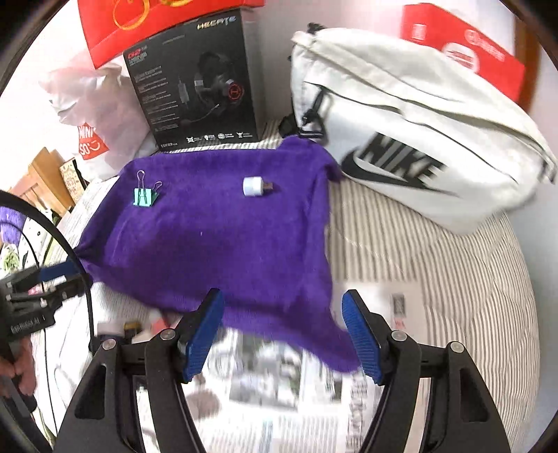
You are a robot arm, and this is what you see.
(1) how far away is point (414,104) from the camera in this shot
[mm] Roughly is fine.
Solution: Somewhere near 165 millimeters.
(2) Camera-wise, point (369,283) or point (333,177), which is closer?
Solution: Point (369,283).
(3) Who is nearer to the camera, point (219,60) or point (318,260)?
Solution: The closer one is point (318,260).
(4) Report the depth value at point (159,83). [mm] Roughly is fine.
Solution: Approximately 235 millimeters.
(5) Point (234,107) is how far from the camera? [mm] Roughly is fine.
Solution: 285 millimeters from the camera.
